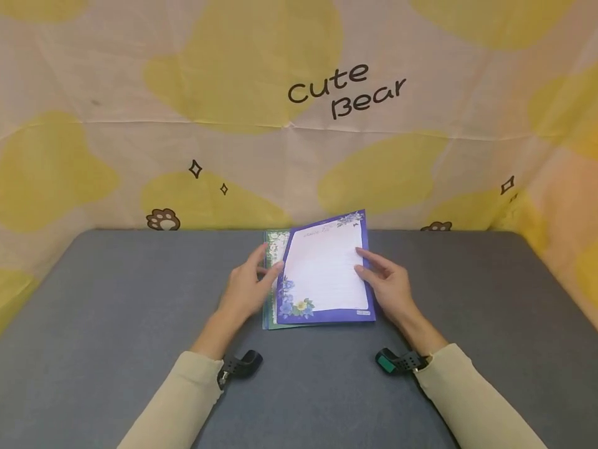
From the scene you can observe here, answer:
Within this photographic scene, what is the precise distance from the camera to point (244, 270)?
0.494 m

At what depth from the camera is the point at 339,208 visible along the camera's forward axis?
638mm

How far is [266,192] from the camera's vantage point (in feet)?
2.008

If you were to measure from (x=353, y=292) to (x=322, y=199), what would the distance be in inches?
8.93

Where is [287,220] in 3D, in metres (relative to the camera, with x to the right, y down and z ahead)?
(-0.025, -0.010, 0.668)

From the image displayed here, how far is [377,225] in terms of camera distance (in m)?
0.672

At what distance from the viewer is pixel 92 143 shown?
531mm

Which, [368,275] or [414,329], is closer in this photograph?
[414,329]

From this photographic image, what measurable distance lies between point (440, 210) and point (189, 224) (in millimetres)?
565

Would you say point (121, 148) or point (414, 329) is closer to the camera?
point (414, 329)

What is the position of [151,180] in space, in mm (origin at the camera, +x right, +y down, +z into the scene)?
(-301, -98, 598)

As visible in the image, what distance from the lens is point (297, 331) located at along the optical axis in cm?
49.9

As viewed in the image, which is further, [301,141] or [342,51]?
[301,141]

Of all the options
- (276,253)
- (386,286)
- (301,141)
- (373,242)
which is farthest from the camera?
(373,242)

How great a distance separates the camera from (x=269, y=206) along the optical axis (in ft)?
2.089

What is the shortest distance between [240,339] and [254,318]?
44 mm

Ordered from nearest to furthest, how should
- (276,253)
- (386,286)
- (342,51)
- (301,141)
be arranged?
(342,51), (386,286), (301,141), (276,253)

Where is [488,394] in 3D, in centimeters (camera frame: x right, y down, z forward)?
(23.7, 23.5, 37.0)

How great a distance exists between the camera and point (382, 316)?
1.691 ft

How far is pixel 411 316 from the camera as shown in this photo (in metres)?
0.459

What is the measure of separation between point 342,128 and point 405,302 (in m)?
0.338

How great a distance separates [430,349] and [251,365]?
0.263 metres

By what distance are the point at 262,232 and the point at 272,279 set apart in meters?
0.214
